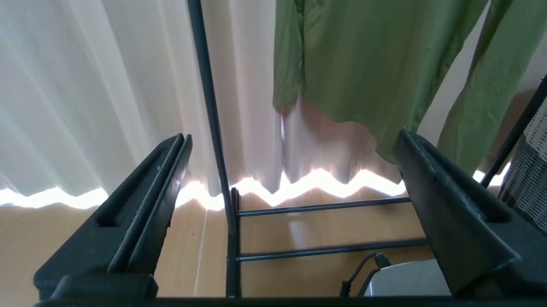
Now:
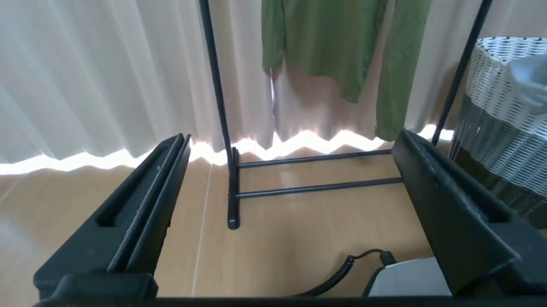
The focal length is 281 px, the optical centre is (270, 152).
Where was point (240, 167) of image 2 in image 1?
[241, 216]
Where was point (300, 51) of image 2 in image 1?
[323, 89]
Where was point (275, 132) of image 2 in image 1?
[283, 172]
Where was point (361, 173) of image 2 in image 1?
[386, 227]
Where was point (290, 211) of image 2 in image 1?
[302, 280]
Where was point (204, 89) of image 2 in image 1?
[199, 124]
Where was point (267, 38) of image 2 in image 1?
[279, 70]
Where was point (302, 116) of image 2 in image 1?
[315, 154]
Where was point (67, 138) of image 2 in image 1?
[32, 176]
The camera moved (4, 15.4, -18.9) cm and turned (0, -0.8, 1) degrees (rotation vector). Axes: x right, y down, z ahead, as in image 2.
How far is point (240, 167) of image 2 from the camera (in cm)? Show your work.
Same point in image 1: (241, 216)
Lens distortion: small
Without the rotation = (241, 216) rotated by (0, 0.8, -1) degrees = (246, 216)
Parallax in y = 216 − 167 = 49 px
Pixels from centre = 216 − 152 = 64 px
Depth = (focal length × move down − pixels from centre × move ahead) / parallax = (281 × 15.4 − 64 × (-18.9)) / 49 = (4327.4 − (-1209.6)) / 49 = 5537 / 49 = 113.0 cm
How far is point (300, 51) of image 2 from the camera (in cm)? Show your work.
Same point in image 1: (323, 89)
Lens distortion: small
Without the rotation = (323, 89) rotated by (0, 0.8, -1) degrees = (326, 88)
Parallax in y = 88 − 51 = 37 px
Pixels from centre = 88 − 152 = -64 px
Depth = (focal length × move down − pixels from centre × move ahead) / parallax = (281 × 15.4 − (-64) × (-18.9)) / 37 = (4327.4 − 1209.6) / 37 = 3117.8 / 37 = 84.3 cm
